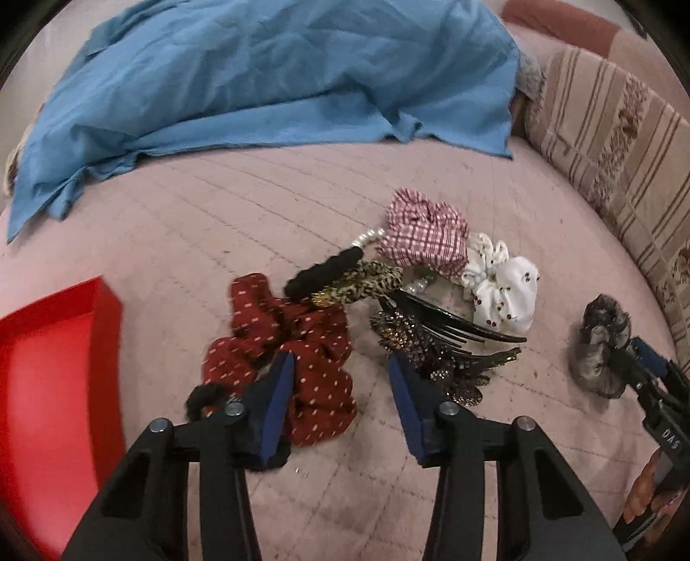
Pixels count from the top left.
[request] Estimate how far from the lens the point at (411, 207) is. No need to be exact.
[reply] The point at (411, 207) sits about 20 cm away.
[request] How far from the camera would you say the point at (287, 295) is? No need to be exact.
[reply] 15 cm from the camera.
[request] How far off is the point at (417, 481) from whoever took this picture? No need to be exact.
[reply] 12 cm from the camera.
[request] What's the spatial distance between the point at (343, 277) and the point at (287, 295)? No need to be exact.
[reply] Approximately 3 cm.
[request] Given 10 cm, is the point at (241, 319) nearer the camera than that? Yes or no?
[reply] No
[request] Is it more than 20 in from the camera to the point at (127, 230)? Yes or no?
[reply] No
